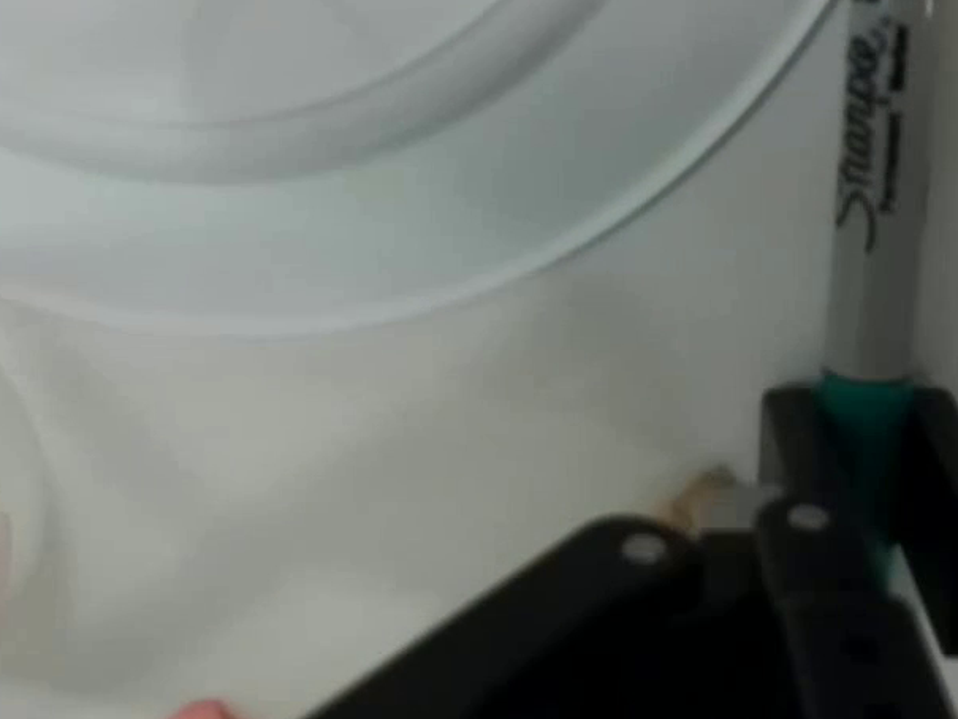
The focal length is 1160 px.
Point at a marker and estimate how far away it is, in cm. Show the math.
Location: (898, 62)
Opposite edges: (839, 135), (929, 142)
Apparent span = sqrt((929 - 839)^2 + (142 - 135)^2) = 90 px
Physical span ≈ 1.2 cm
Distance from the camera = focal length * physical span / apparent span = 1160 * 1.2 / 90 = 15.5 cm
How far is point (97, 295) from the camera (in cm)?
16.8
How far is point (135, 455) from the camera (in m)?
0.179
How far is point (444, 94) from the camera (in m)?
0.155
